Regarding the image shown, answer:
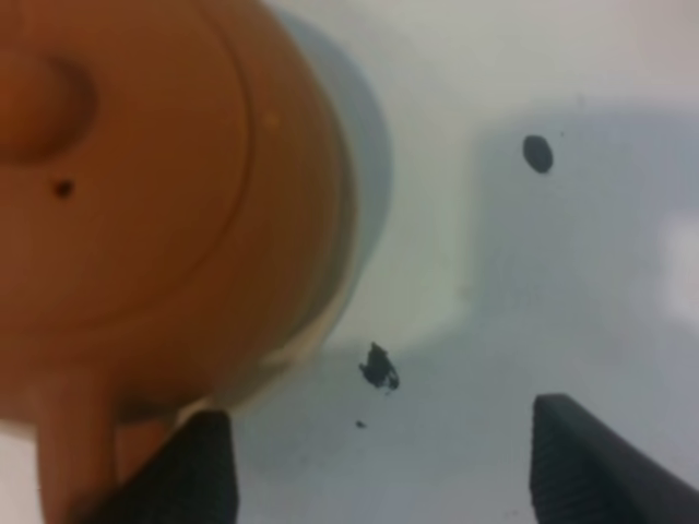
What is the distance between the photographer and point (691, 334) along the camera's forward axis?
17.4 centimetres

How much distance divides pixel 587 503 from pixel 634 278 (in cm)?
9.4

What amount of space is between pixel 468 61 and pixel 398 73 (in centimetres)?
1.9

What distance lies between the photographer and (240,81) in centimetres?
11.0

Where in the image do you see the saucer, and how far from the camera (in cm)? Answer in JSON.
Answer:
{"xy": [303, 345], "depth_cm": 15.6}

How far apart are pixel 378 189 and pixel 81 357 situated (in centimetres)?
8.8

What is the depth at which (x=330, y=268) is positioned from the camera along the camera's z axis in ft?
0.52

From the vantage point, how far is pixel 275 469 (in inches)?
5.97

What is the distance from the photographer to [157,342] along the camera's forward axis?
0.10 metres

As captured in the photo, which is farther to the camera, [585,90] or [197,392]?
[585,90]

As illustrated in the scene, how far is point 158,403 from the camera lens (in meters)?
0.11

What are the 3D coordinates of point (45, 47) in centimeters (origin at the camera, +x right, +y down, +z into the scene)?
(-4.2, -3.1, 9.3)

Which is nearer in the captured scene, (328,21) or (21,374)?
(21,374)

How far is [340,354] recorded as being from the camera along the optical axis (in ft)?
0.52

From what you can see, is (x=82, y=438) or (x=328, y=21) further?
(x=328, y=21)

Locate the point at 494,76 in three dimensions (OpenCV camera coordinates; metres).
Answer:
(0.039, -0.050, 0.175)

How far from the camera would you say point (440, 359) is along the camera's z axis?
0.529 feet

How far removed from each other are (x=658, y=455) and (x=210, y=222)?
13.0 cm
